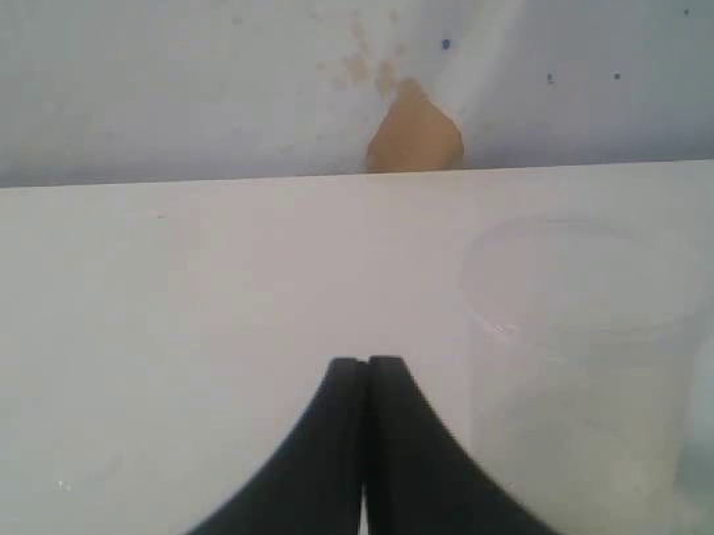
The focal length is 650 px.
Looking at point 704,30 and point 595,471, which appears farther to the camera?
point 704,30

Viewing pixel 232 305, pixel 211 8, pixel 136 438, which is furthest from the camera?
pixel 211 8

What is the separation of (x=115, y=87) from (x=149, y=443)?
413 mm

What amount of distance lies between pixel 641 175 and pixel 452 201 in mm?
197

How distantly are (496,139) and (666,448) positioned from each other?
43.8 centimetres

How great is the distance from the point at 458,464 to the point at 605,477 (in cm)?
21.3

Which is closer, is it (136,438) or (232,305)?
(136,438)

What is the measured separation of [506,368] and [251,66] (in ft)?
1.57

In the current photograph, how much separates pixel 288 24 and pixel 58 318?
339 millimetres

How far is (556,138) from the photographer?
0.71 meters

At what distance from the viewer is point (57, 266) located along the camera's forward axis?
21.51 inches

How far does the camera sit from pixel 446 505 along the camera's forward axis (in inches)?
2.87

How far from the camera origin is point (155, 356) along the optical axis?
0.43 meters

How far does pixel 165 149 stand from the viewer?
0.69 m

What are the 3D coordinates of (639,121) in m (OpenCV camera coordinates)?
(0.306, -0.158, 0.697)

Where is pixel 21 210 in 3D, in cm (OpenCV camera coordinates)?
(-33.5, -5.7, 64.9)

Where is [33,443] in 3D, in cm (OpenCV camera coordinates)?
(-18.1, 9.8, 37.4)

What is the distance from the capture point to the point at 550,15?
2.044ft

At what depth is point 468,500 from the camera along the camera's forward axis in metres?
0.07

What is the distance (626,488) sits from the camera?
27.0 cm

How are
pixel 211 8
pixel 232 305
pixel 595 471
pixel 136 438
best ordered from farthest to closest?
1. pixel 211 8
2. pixel 232 305
3. pixel 136 438
4. pixel 595 471

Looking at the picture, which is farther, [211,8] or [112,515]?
[211,8]

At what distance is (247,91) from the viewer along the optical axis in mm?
653
